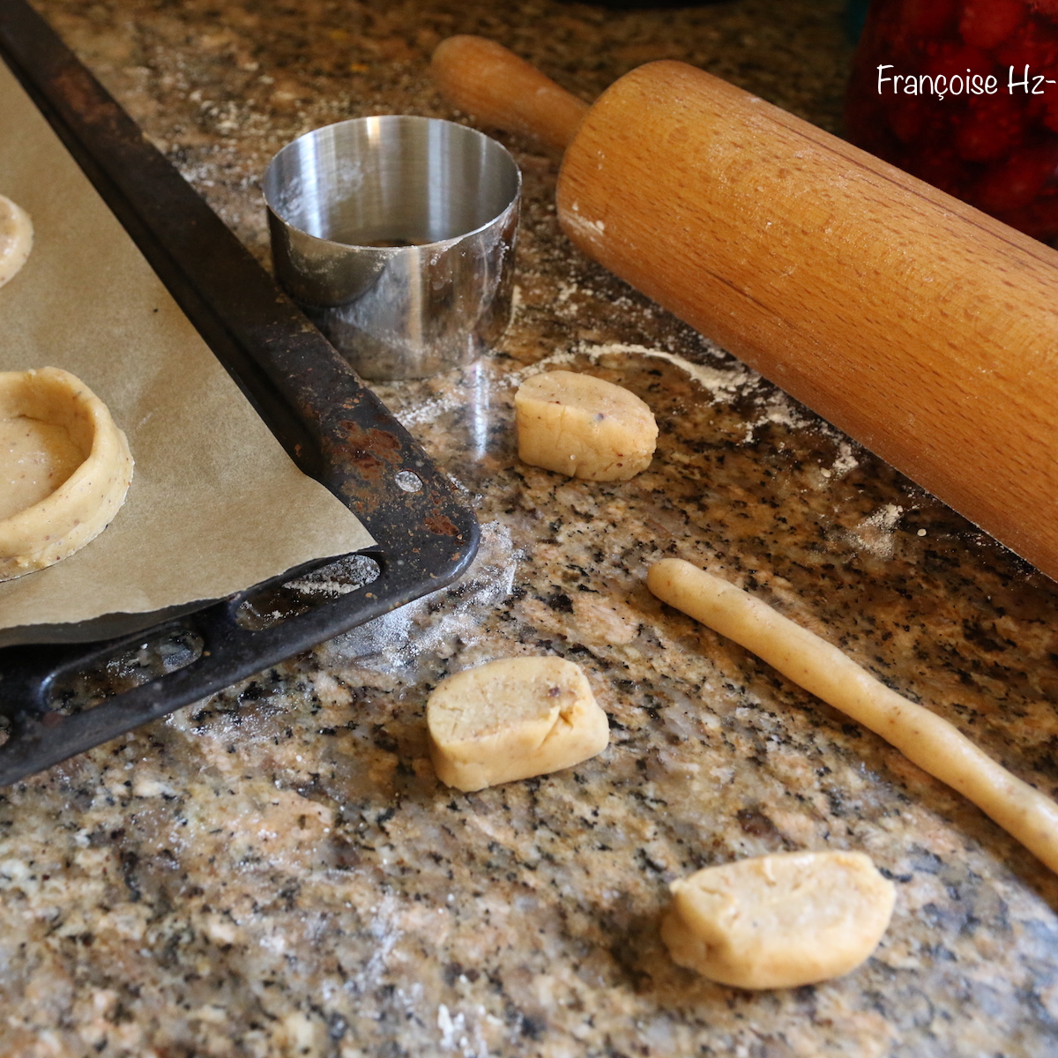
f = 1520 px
What's the straight distance from the small dough piece at column 8, row 460 over to the rolling pin handle at column 507, row 91? (in cm)
=> around 21.4 centimeters
Say the depth of the rolling pin handle. (in cm)
=> around 49.7 centimeters
The spot at pixel column 733, row 386 and the spot at pixel column 845, row 755: distance? (in cm)
=> around 12.7 centimeters
Range to the spot at pixel column 733, row 386? (in cm)
=> around 42.4 centimeters
Is the spot at pixel column 676, row 279 at a shallower depth than the spot at pixel column 845, row 755? Reply YES or NO.
=> NO
What's the distance from my viewpoint to the small dough piece at column 8, row 460? (in cm)
=> around 39.0 centimeters
Please report the distance between the lens and the spot at pixel column 607, row 541. (in cm)
=> around 38.3 centimeters
